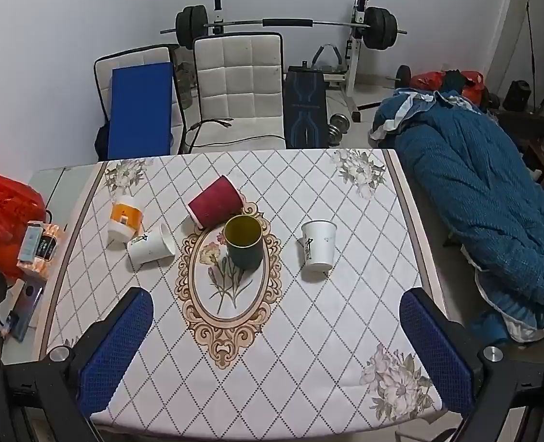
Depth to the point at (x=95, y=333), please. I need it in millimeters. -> Approximately 77 millimeters.
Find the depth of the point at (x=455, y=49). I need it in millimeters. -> Approximately 2031 millimeters.
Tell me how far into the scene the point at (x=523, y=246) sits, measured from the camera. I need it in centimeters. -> Approximately 91.0 centimeters.
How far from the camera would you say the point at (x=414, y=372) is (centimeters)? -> Approximately 47.5 centimeters.
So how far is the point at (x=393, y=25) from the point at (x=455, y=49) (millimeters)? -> Approximately 1006 millimeters.
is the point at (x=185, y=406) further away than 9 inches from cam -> Yes.
